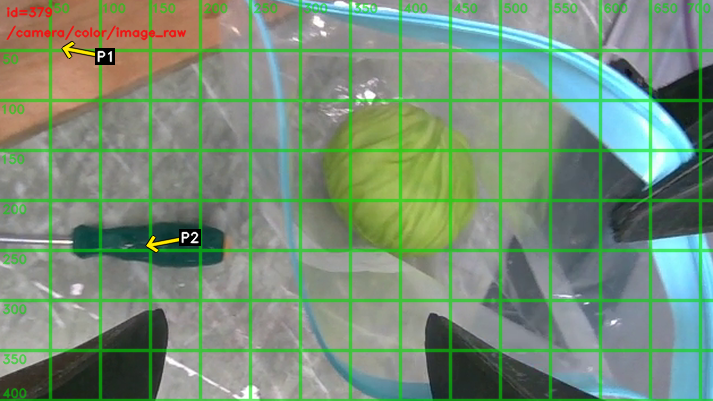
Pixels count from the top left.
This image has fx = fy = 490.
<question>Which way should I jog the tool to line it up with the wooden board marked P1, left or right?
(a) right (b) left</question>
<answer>(b)</answer>
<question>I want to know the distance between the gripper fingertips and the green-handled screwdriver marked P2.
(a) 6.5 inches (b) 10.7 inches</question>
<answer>(a)</answer>
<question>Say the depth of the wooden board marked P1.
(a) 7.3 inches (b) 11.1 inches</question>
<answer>(b)</answer>
